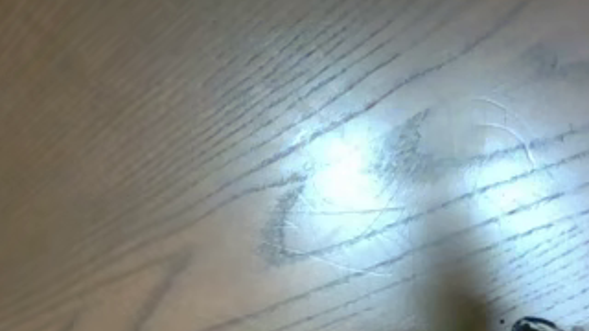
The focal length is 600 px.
Query: Along the viewing direction, how far away is point [288, 306]?
[A] 20 centimetres
[B] 38 centimetres
Result: [B] 38 centimetres
Query: I want to know how far point [302, 212] is from the camera.
[A] 34 centimetres
[B] 55 centimetres
Result: [A] 34 centimetres
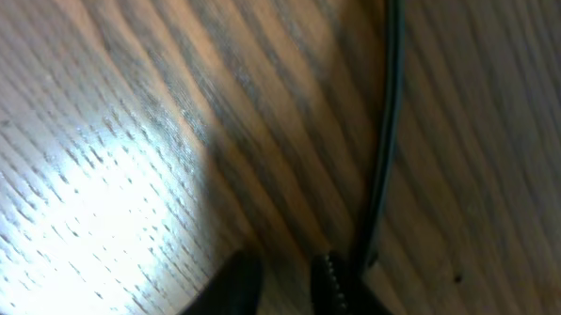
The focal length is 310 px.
Query: Along the viewing direction, how far away is point [339, 55]?
[A] 5 centimetres
[B] 9 centimetres
Result: [B] 9 centimetres
Query: I want to know how far point [534, 9] is from the camera.
[A] 9 centimetres
[B] 6 centimetres
Result: [A] 9 centimetres
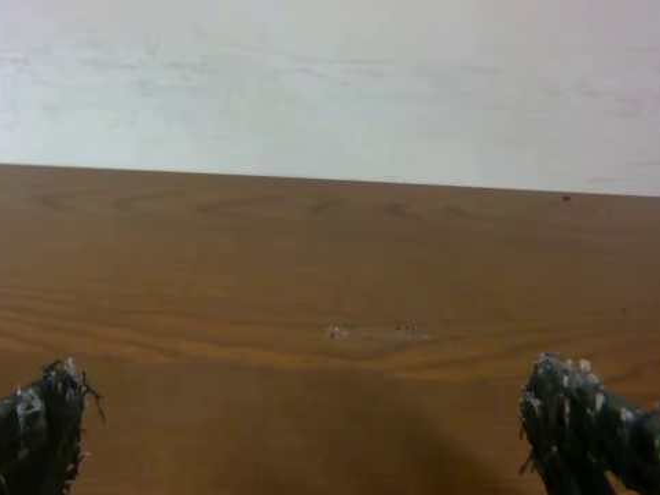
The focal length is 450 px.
Query: Along the viewing direction, how far away is point [626, 253]?
[A] 87 centimetres
[B] 50 centimetres
Result: [B] 50 centimetres
Query: I want to know how far point [506, 21] is from the camera.
[A] 124 centimetres
[B] 52 centimetres
[C] 33 centimetres
[D] 80 centimetres
Result: [B] 52 centimetres
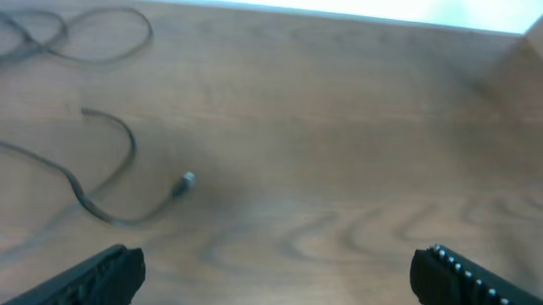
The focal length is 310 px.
Query: Along the viewing direction, how far away is point [273, 175]?
[A] 49 centimetres
[B] 92 centimetres
[C] 26 centimetres
Result: [A] 49 centimetres
Query: I want to know how far point [311, 213] is from the camera.
[A] 47 centimetres
[B] 24 centimetres
Result: [A] 47 centimetres
